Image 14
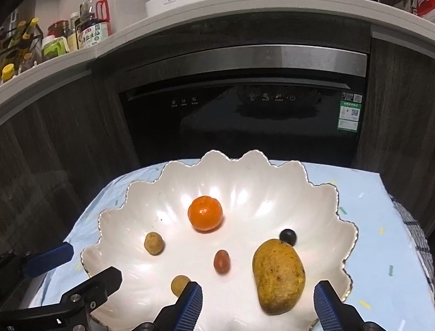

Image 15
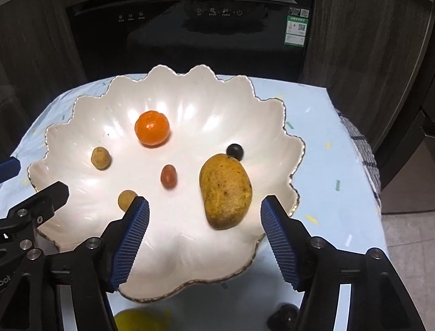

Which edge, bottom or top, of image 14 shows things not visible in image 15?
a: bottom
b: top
b
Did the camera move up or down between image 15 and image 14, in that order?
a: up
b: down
a
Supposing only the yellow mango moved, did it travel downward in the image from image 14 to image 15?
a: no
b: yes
a
